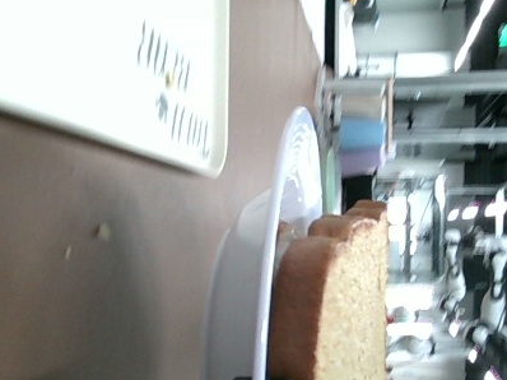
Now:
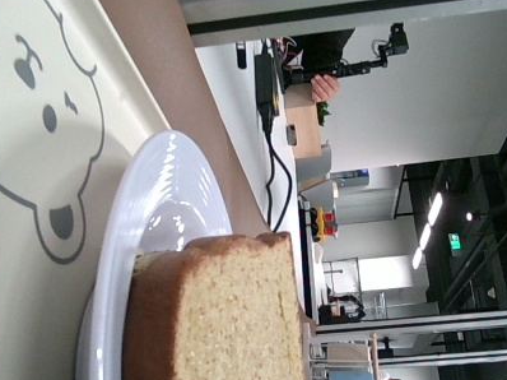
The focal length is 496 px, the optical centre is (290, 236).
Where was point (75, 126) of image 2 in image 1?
out of view
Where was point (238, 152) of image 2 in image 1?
out of view
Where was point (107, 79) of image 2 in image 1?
out of view
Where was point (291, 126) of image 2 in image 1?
out of view
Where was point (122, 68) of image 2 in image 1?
out of view
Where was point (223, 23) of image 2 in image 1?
out of view
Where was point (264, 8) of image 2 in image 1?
out of view
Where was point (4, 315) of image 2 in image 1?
out of view
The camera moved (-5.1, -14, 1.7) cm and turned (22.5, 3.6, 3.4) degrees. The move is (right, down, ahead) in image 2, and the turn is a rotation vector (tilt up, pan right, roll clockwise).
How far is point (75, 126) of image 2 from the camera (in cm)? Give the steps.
Same point in image 1: out of view, so can't triangulate
Depth by eye ≈ 20.8 cm
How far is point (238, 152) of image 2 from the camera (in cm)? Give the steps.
Same point in image 1: out of view, so can't triangulate
Depth by eye ≈ 64.9 cm
